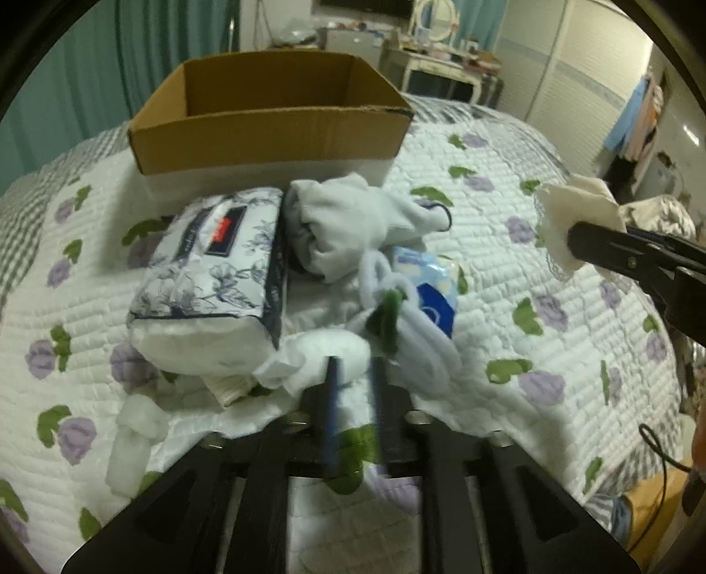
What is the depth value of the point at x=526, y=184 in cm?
31.0 cm
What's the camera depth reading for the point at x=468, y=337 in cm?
19.8 cm
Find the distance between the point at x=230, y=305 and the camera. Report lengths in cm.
11.0 cm
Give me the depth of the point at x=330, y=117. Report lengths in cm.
15.7 cm
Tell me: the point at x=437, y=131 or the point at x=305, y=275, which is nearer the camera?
the point at x=305, y=275
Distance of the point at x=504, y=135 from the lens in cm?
34.8 cm
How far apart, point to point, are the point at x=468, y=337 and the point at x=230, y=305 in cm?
17.2 cm
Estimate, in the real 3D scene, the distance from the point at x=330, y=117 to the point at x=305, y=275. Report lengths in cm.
11.5 cm
